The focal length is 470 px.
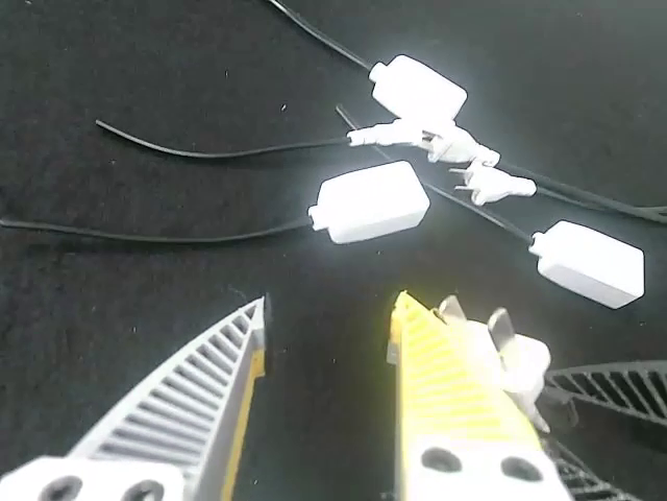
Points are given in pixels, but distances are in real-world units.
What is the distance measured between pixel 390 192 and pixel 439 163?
2.29 inches

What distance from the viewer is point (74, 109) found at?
0.754 feet

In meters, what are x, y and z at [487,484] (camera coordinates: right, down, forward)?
(0.023, 0.033, 0.065)

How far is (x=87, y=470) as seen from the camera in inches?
2.71

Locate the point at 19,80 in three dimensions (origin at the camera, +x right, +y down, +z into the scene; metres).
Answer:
(-0.147, -0.079, 0.230)

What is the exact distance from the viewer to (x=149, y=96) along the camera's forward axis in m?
0.243

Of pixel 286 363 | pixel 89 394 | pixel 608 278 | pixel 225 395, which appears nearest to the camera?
pixel 225 395

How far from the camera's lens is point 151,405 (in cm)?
8.5

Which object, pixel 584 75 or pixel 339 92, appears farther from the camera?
pixel 584 75

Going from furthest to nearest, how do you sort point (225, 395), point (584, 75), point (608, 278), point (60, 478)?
1. point (584, 75)
2. point (608, 278)
3. point (225, 395)
4. point (60, 478)

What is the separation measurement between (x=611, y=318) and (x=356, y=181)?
149 millimetres

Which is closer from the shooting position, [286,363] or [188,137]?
[286,363]

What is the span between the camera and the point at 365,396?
0.196 meters

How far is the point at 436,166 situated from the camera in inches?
10.45

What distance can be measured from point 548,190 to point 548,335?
0.293 feet

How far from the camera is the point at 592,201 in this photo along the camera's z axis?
0.909 ft

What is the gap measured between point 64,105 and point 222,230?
0.327ft

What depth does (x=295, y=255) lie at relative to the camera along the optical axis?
0.219m

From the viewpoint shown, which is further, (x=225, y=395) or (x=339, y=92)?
(x=339, y=92)

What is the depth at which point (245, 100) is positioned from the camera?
25.6cm

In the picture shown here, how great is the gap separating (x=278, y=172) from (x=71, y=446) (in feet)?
0.475

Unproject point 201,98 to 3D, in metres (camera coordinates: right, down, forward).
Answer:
(-0.063, -0.076, 0.250)
